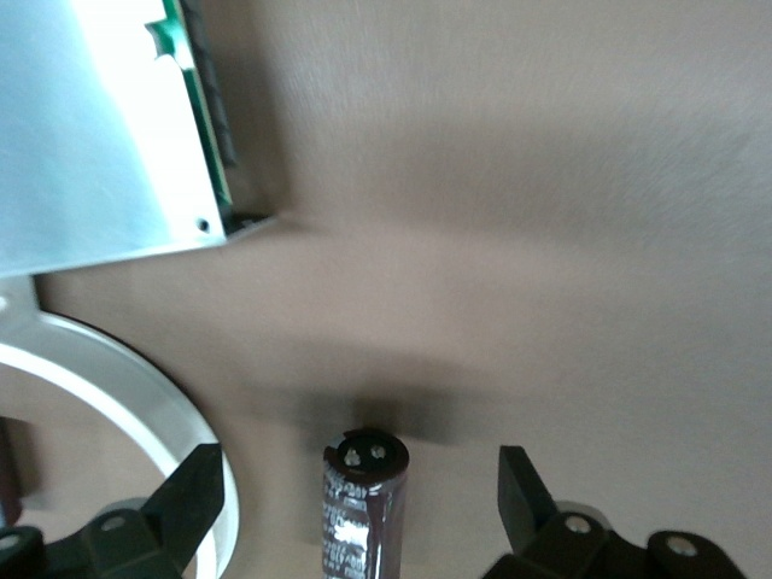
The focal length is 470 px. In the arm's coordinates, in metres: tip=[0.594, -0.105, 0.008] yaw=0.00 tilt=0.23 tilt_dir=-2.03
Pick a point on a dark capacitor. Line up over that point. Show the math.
Dark capacitor: at (363, 508)
Where the gripper would land: (360, 471)
Offset right in the image ≈ 0.003 m
Offset up in the image ≈ -0.004 m
Image right, in the arm's axes = (cos(yaw), sin(yaw)) = (cos(0.00), sin(0.00)) = (1.000, 0.000)
Image up, in the arm's axes = (-sin(yaw), cos(yaw)) = (0.000, 1.000)
Move = offset right × image right + offset up × image up = 0.003 × (1.000, 0.000) + (-0.004) × (0.000, 1.000) = (0.003, -0.004) m
Target = tip + move = (0.594, -0.105) + (0.003, -0.004) = (0.597, -0.109) m
Distance to move = √(0.003² + (-0.004)²) = 0.005 m
Lined up already (within 0.02 m)? 0.005 < 0.02, so yes
